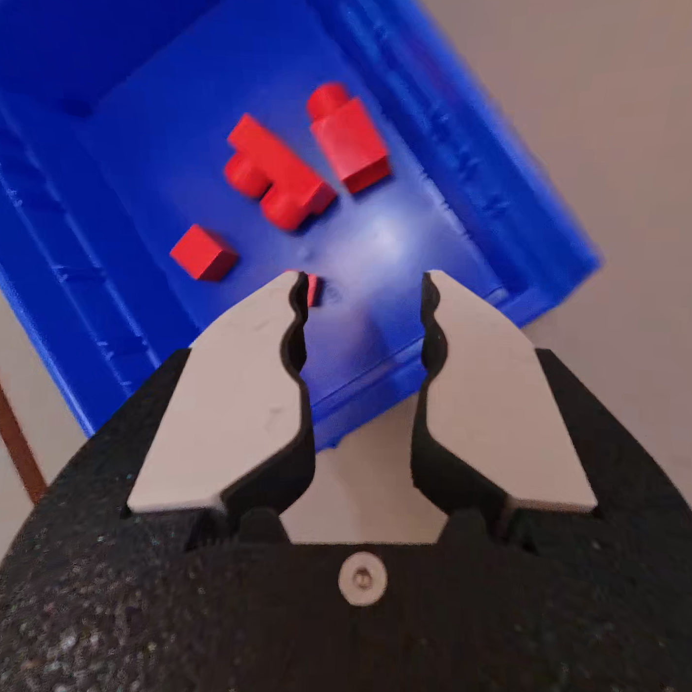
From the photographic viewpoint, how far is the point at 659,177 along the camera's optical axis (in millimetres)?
213

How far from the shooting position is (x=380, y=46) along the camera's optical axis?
0.582 feet

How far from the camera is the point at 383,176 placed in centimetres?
24.0

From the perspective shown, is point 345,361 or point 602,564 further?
point 345,361

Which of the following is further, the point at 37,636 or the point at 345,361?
the point at 345,361

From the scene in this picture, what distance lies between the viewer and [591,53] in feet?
0.696

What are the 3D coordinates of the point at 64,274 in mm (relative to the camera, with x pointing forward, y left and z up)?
(206, 142, 38)

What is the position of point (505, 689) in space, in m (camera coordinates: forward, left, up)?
(0.044, -0.017, -0.035)

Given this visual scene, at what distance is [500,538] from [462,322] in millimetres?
49

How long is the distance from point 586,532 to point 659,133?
26.2cm

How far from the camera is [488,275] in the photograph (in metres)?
0.236

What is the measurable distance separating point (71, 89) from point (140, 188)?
7.4 cm

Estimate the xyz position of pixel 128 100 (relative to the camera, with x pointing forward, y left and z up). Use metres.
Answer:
(0.268, 0.151, 0.174)

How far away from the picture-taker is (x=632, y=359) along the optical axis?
227 millimetres

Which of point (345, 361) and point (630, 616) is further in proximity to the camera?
point (345, 361)

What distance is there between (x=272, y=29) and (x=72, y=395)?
249 mm

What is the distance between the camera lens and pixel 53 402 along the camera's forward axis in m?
0.305

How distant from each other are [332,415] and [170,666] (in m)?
0.170

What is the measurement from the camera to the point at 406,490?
26.3 centimetres

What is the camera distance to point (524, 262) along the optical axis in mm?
183

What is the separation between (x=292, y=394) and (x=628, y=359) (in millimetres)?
232
